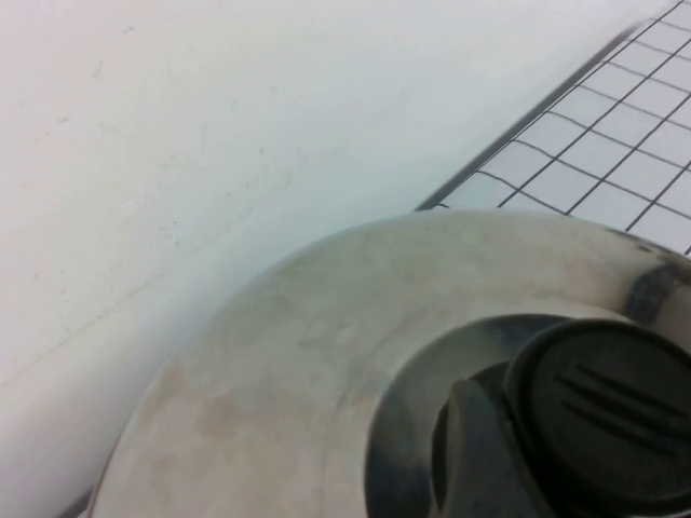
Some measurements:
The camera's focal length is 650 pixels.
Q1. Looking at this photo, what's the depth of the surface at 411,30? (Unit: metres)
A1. 0.402 m.

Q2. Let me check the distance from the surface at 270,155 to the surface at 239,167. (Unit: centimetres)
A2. 2.2 cm.

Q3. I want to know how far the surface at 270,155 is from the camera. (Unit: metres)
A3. 0.367 m.

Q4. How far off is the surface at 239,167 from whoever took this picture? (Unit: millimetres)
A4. 354 mm.

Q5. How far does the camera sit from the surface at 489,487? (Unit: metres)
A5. 0.078 m.

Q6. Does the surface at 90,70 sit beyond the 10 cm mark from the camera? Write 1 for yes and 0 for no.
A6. 1

